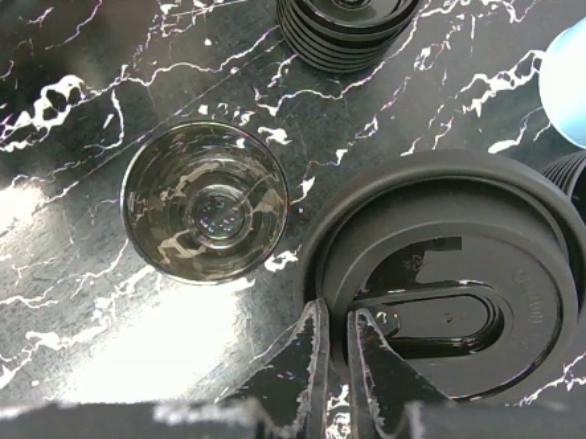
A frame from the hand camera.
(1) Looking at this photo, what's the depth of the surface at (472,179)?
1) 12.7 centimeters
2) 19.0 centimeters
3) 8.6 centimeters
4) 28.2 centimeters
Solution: 1
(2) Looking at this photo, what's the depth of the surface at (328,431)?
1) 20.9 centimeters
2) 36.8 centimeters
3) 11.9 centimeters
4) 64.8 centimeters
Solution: 2
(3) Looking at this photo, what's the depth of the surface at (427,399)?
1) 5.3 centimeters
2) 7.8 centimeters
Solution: 2
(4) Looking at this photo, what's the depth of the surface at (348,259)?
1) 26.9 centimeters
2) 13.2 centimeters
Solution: 2
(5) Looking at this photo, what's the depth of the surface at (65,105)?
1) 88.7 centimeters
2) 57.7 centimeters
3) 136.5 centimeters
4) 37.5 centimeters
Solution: 4
